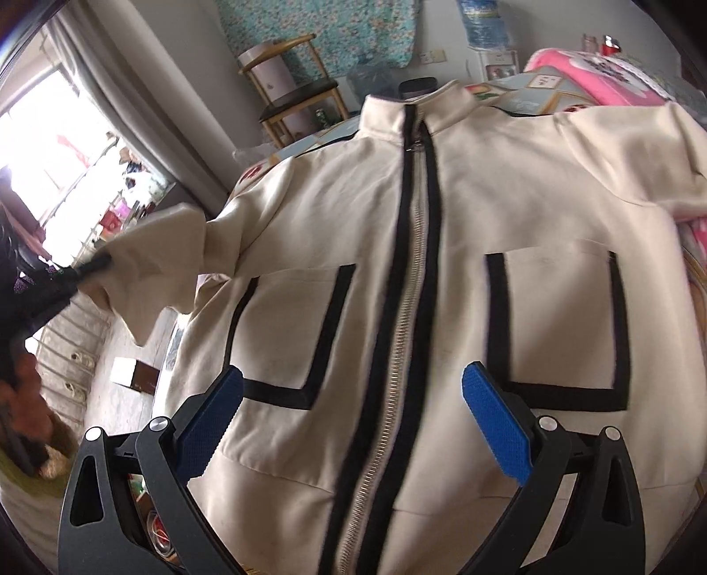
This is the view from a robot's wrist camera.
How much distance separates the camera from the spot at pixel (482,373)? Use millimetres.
97 mm.
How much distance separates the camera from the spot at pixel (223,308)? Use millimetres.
263 mm.
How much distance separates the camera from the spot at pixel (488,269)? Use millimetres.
173 mm.
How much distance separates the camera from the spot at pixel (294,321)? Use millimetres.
221 mm.
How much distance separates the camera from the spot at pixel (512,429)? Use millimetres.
66 mm.
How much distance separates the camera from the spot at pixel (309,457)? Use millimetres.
155 mm.
